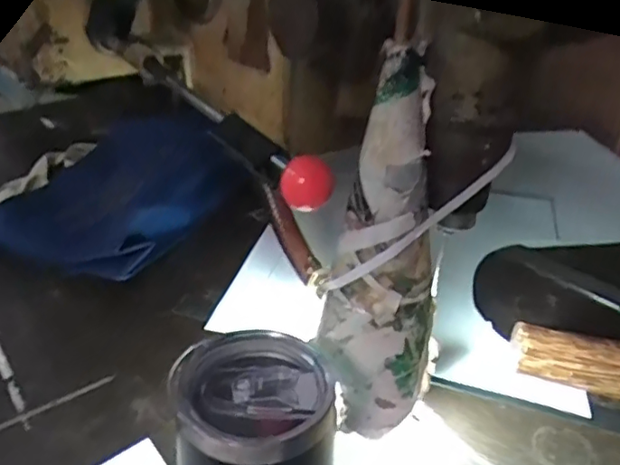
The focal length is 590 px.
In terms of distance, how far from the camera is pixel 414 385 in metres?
0.351

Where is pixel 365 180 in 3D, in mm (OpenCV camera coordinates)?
(28, -26, 298)

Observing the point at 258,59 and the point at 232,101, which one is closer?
the point at 258,59

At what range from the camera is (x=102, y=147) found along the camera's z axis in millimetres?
750

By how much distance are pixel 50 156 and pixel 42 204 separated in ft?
0.458

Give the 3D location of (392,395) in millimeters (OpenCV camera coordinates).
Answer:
(49, 96, 350)

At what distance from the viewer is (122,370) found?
0.458 m

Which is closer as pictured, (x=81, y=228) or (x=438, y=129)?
(x=438, y=129)

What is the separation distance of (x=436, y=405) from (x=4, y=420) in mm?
307

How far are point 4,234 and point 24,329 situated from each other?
0.153 m

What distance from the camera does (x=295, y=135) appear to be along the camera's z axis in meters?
0.369

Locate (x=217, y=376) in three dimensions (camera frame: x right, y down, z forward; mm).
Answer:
(-47, 72, 299)

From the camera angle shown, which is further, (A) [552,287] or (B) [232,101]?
(A) [552,287]

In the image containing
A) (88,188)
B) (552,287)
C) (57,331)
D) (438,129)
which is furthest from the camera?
(88,188)

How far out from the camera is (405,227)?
0.305 metres

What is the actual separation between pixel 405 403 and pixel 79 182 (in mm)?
471

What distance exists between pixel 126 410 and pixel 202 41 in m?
0.268

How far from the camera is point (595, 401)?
1.460 ft

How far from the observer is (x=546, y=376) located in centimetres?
44.3

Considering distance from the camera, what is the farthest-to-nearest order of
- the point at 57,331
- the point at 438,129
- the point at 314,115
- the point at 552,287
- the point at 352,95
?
the point at 552,287
the point at 57,331
the point at 314,115
the point at 352,95
the point at 438,129

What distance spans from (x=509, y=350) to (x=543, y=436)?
88mm

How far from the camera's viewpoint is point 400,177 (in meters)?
0.290

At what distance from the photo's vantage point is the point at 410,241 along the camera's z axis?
306 mm
